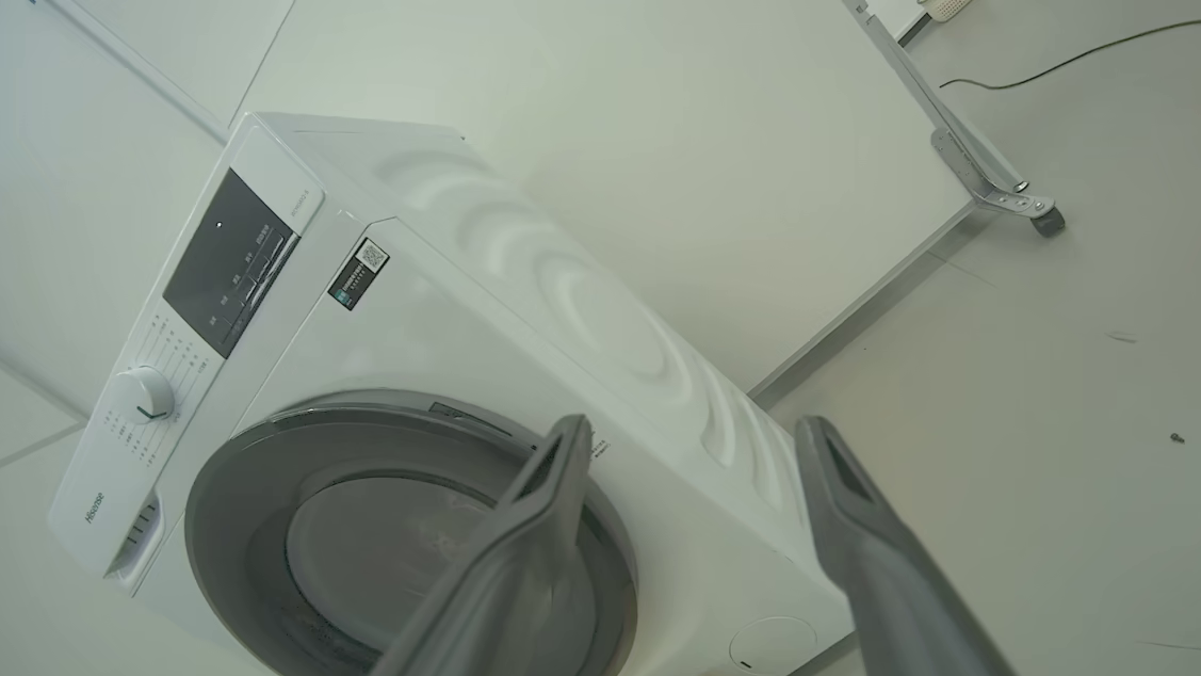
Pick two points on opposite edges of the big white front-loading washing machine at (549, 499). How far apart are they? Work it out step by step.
True size ≈ 72.4 cm
Endpoints: (151, 293), (829, 644)
Size in the image = √((829 − 151)² + (644 − 293)²) = 763 px
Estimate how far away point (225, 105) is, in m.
0.78
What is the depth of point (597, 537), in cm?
45.8
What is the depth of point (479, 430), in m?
0.43
